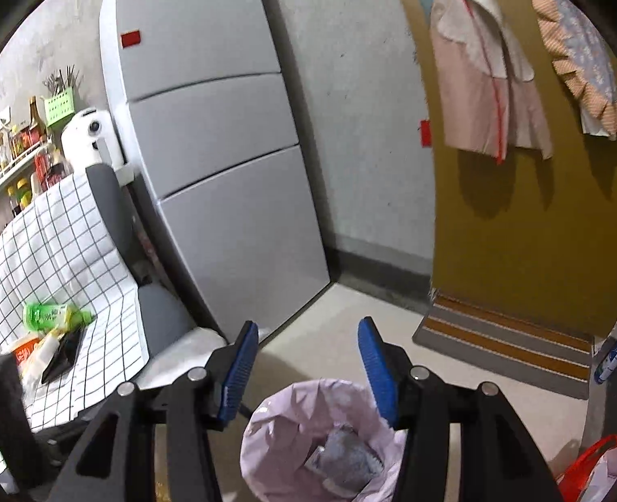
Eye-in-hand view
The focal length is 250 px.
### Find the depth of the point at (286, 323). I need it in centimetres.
Around 92.6 centimetres

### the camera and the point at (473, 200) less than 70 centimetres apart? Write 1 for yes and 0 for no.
1

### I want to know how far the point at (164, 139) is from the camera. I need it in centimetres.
Around 48.2 centimetres

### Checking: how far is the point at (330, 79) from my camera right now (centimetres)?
Around 66.8 centimetres

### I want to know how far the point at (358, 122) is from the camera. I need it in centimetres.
Around 69.8 centimetres

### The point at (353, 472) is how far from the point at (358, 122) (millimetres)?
Around 938 millimetres

